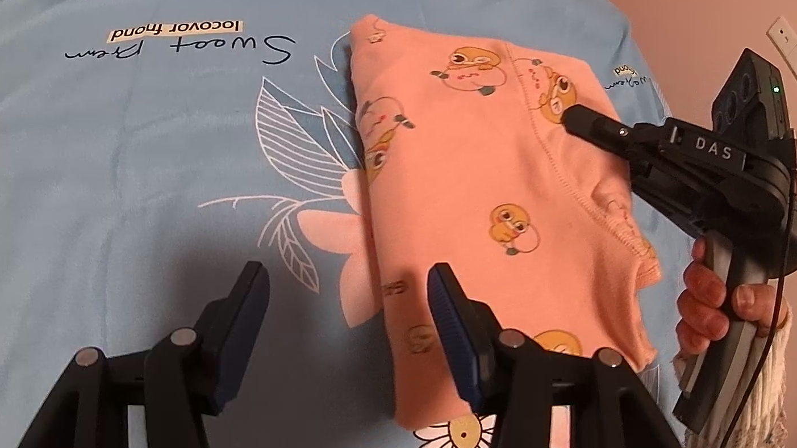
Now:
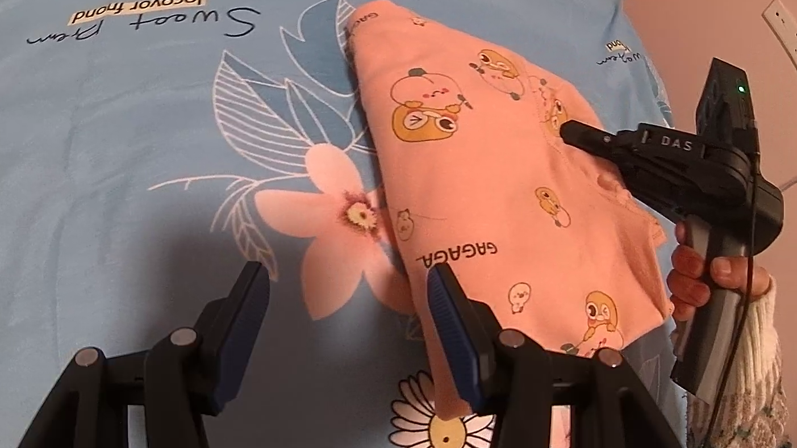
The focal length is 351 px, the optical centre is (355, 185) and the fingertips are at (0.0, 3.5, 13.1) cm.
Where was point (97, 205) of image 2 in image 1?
[147, 221]
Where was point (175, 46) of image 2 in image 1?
[216, 71]
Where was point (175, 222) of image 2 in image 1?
[223, 239]
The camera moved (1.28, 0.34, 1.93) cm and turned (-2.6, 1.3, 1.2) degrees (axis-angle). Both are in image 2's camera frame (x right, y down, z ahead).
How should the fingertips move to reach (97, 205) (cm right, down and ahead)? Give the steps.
Match in image 1: (147, 221)
Lens distortion: too large to triangulate
Depth ≈ 12.6 cm
Right of the camera ≈ -11.5 cm
Down from the camera ≈ 0.9 cm
From the fingertips = (right, down, depth) − fingertips = (-11.5, 0.9, 12.6) − (0.0, 3.5, 13.1) = (-11.5, -2.6, -0.5) cm
Would the fingertips close on that exact spot? no
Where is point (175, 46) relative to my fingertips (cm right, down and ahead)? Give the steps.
Match in image 1: (216, 71)
Lens distortion: too large to triangulate
Depth ≈ 17.6 cm
Right of the camera ≈ -10.6 cm
Down from the camera ≈ -8.3 cm
From the fingertips = (right, down, depth) − fingertips = (-10.6, -8.3, 17.6) − (0.0, 3.5, 13.1) = (-10.6, -11.8, 4.5) cm
Would the fingertips close on that exact spot? no
